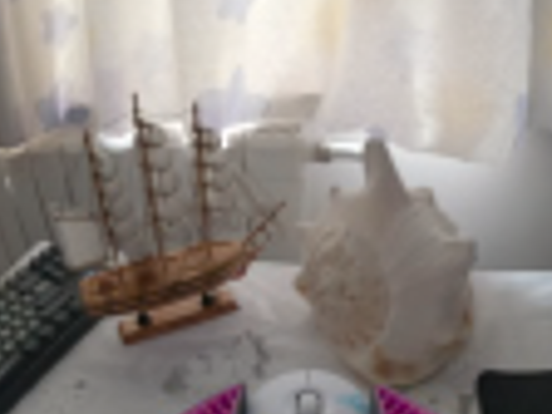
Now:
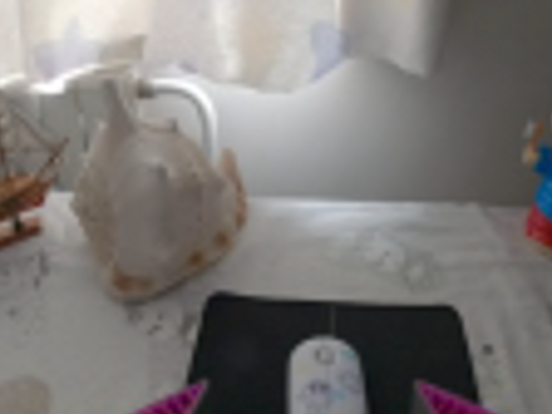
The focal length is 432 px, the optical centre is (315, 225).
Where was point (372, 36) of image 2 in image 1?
[546, 109]
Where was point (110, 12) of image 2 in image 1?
[278, 66]
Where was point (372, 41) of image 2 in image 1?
[541, 113]
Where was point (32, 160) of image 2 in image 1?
[235, 224]
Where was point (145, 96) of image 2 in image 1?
[322, 159]
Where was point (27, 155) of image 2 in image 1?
[233, 218]
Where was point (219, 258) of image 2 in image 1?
[468, 336]
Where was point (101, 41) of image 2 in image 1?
[264, 97]
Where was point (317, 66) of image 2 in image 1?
[515, 137]
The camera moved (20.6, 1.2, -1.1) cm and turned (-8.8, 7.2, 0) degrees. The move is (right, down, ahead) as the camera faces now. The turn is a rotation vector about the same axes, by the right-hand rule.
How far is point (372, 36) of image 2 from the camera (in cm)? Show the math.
Same point in image 1: (546, 109)
Lens distortion: too large to triangulate
Estimated depth ≈ 62.1 cm
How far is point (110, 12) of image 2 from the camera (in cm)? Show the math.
Same point in image 1: (278, 66)
Lens distortion: too large to triangulate
Estimated depth ≈ 59.9 cm
